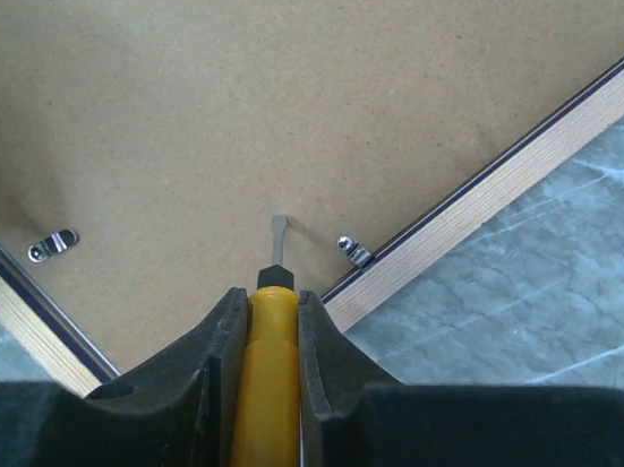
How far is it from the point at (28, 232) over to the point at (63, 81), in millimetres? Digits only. 65
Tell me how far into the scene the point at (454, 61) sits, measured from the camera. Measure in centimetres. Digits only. 20
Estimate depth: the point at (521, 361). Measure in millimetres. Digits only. 232
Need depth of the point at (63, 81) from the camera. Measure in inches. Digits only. 8
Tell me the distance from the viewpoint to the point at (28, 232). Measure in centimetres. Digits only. 20
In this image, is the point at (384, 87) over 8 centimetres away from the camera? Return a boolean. True
